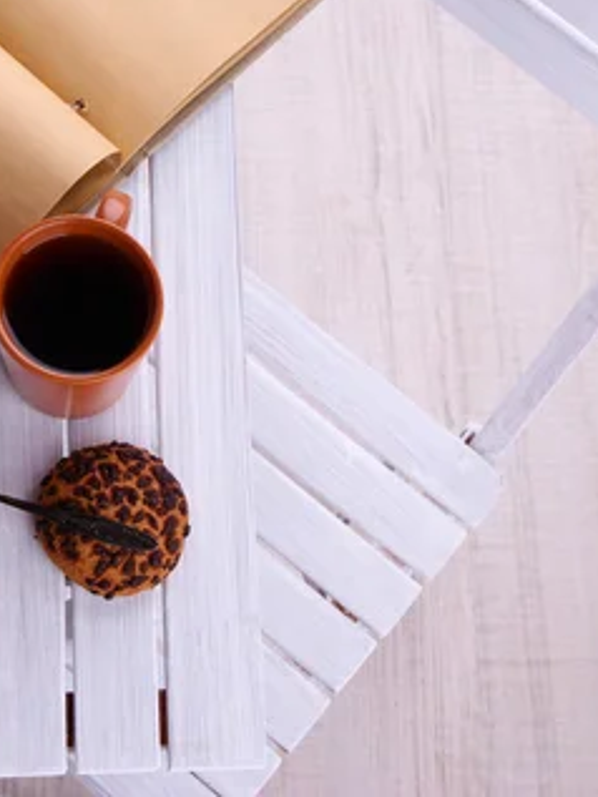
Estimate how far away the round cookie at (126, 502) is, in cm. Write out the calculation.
Opposite edges: (112, 441), (112, 599)
True size: about 8.6 cm
Size in pixels = 599 - 441 = 158 px
Focal length: about 1470 px
Distance from the camera = focal length * true size / size in pixels = 1470 * 8.6 / 158 = 80.0 cm
